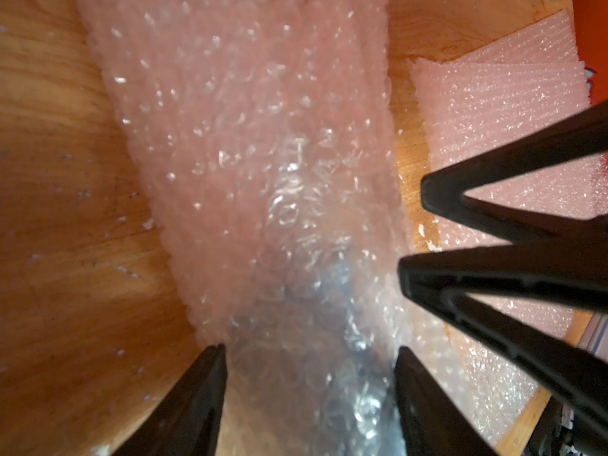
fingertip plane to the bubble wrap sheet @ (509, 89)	22.2 cm
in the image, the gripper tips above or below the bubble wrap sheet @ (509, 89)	Below
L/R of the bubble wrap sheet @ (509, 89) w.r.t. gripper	Right
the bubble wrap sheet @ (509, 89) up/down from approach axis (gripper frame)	Up by 6.6 cm
